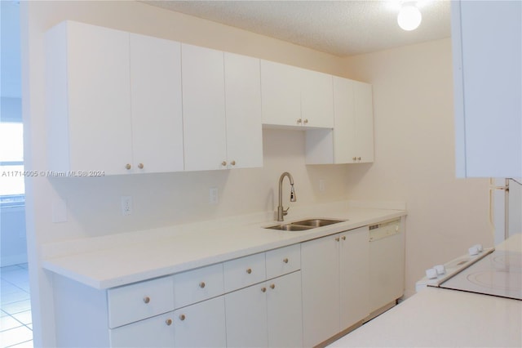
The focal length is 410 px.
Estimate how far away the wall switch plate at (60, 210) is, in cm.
229.2
